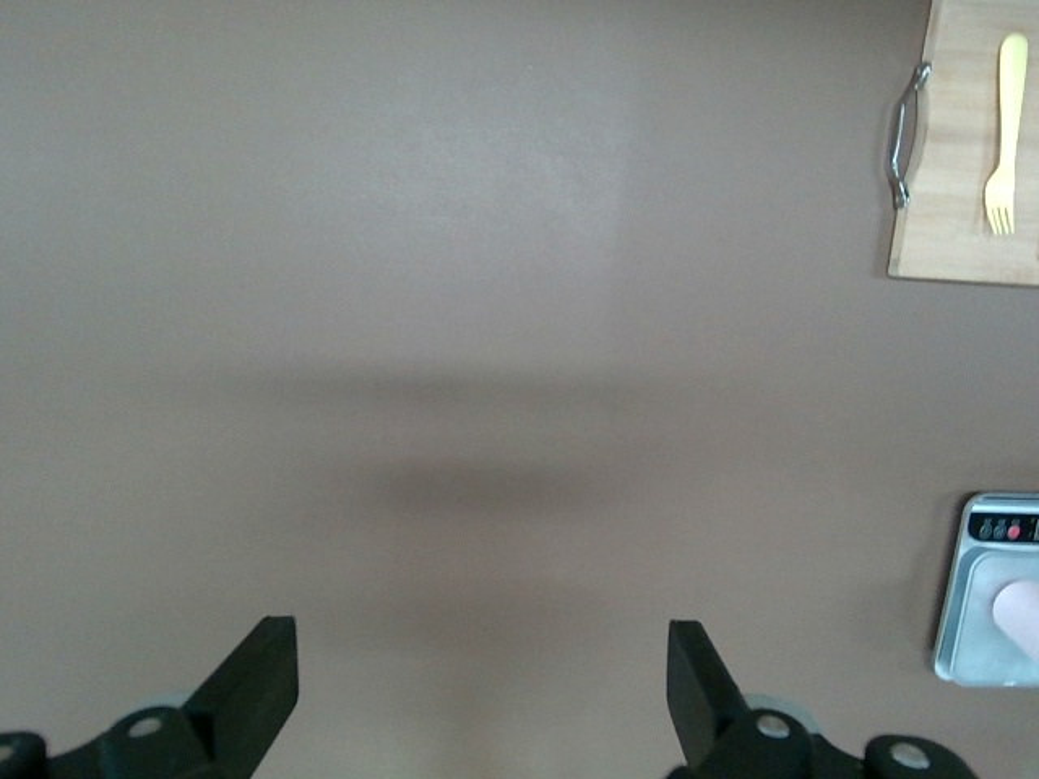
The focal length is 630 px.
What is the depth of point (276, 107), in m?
0.505
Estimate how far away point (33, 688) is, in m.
0.596
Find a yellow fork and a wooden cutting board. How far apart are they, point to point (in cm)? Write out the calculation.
Yellow fork: pixel (1004, 226), depth: about 55.4 cm
Wooden cutting board: pixel (947, 242), depth: about 56.0 cm
Gap across the image: about 4.8 cm
Depth gap = 56.0 - 55.4 = 0.6 cm
Distance = sqrt(gap across the image^2 + depth gap^2) = sqrt(4.8^2 + 0.6^2) = 4.8 cm
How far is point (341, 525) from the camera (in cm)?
58.3
